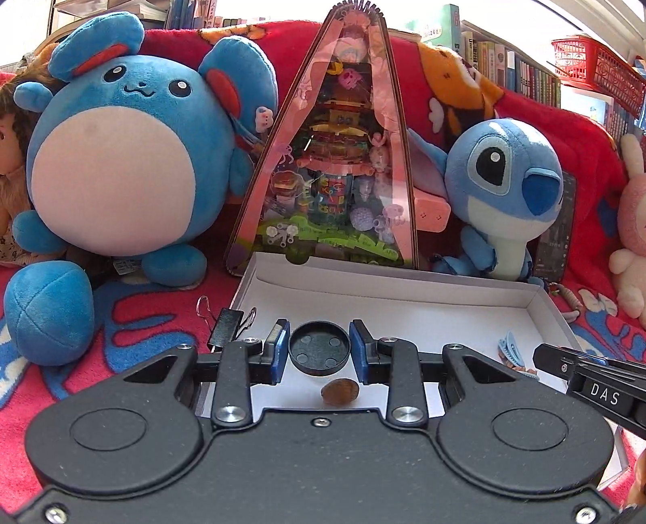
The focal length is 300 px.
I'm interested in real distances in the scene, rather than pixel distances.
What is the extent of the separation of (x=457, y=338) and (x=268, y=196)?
0.657 ft

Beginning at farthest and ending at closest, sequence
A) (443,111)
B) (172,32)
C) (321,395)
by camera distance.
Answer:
(443,111) → (172,32) → (321,395)

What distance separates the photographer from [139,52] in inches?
7.28

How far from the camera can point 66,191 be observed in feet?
0.520

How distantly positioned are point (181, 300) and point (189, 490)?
216 millimetres

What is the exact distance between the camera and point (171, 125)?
0.593 feet

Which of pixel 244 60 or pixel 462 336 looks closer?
pixel 244 60

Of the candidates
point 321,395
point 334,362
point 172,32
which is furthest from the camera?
point 172,32

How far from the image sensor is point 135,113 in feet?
0.539

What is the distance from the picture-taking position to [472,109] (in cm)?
27.9

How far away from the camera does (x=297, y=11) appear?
0.404 metres

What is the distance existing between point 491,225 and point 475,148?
0.239 ft

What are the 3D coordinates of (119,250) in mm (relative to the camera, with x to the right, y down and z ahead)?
(-165, -3, 208)

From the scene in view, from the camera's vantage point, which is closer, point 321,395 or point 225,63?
point 321,395

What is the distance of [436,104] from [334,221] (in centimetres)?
18.2

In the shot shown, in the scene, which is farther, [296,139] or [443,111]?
[443,111]

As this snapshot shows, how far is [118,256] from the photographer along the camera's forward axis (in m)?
0.217

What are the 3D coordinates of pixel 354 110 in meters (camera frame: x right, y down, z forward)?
(0.025, -0.107, 0.206)

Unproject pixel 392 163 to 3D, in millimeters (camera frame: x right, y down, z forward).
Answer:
(54, -68, 218)

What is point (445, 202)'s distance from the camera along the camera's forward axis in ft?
0.870

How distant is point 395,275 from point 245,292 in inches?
4.99

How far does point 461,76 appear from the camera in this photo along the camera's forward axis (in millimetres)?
265

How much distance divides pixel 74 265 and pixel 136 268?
0.081 metres
